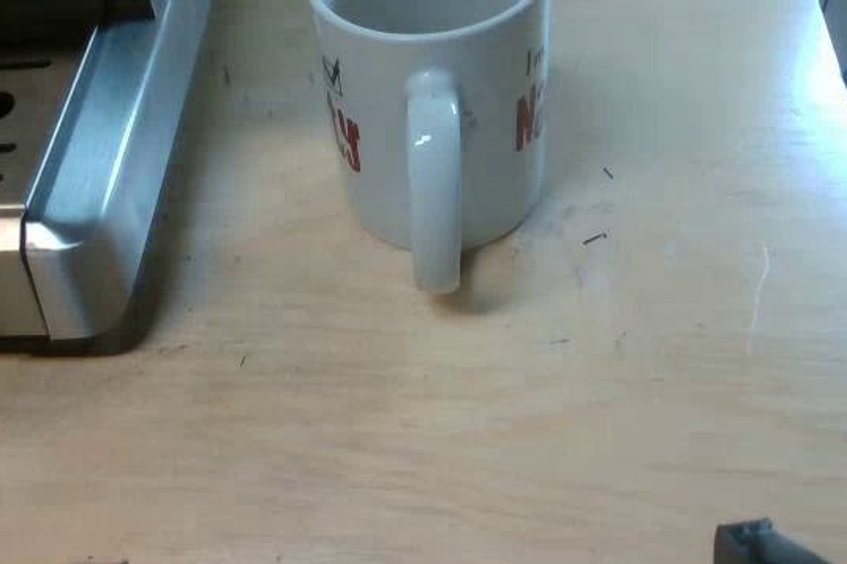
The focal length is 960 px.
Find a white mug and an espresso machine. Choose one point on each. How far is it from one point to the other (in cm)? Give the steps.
White mug: at (436, 82), depth ~ 30.1 cm
Espresso machine: at (29, 114), depth ~ 35.3 cm
Difference in the image plane ~ 14.6 cm
Depth difference = 35.3 - 30.1 = 5.2 cm
Straight-line distance = sqrt(difference in the image plane**2 + depth difference**2) = sqrt(14.6**2 + 5.2**2) = 15.5 cm
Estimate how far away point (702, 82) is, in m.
0.415
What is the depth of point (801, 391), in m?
0.321
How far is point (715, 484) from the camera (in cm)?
30.3
